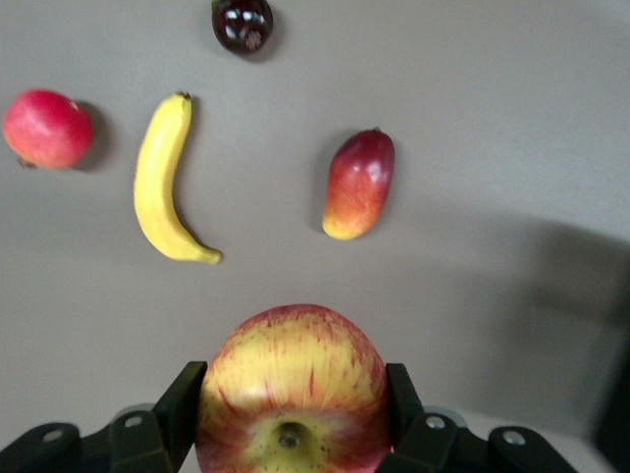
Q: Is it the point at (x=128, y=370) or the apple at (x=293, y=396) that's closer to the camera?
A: The nearer one is the apple at (x=293, y=396).
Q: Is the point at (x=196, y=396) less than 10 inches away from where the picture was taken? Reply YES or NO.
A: YES
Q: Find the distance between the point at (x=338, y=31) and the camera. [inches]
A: It's about 16.7 inches away.
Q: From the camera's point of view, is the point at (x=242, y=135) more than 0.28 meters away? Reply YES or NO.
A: YES
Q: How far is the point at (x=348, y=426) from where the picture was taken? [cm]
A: About 12.4 centimeters from the camera.
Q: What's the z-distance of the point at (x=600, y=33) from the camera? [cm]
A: Roughly 41.3 centimeters.
